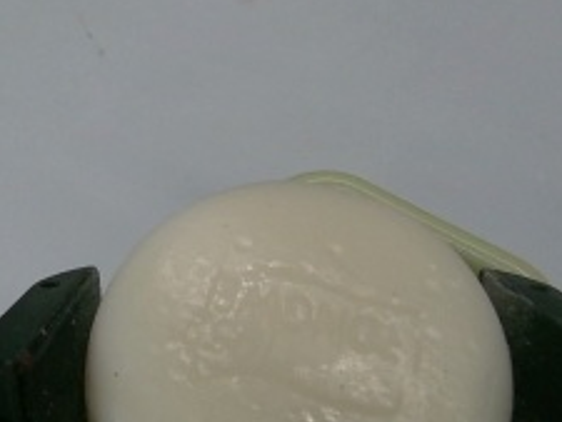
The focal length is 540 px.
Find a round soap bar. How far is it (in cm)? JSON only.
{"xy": [298, 365], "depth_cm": 7.9}
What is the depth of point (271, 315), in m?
0.082
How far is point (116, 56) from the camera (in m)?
0.233
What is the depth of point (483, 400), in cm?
7.9
